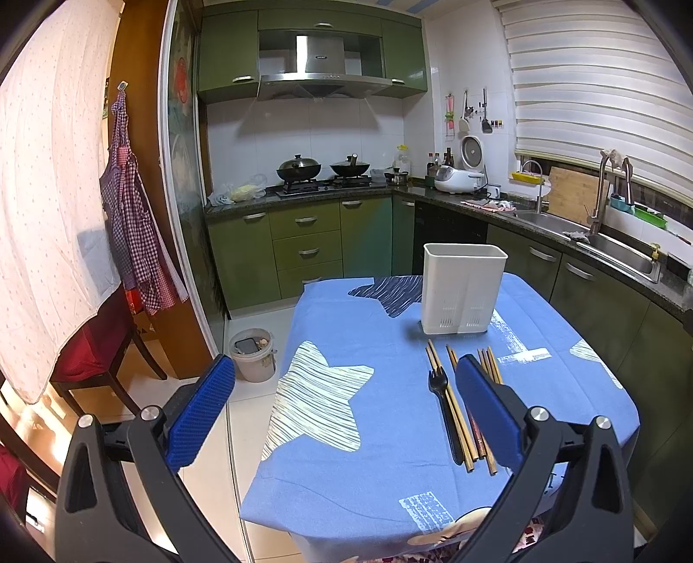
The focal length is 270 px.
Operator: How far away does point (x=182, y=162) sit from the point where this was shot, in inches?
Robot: Approximately 42.2 in.
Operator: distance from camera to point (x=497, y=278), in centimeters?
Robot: Approximately 40.7 cm.
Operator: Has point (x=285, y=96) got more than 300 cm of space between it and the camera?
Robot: No.
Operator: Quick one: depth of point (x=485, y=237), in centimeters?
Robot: Approximately 110.1 cm.
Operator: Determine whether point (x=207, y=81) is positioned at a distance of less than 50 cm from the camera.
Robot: No.
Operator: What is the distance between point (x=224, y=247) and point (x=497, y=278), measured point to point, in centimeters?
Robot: Approximately 158.4 cm.
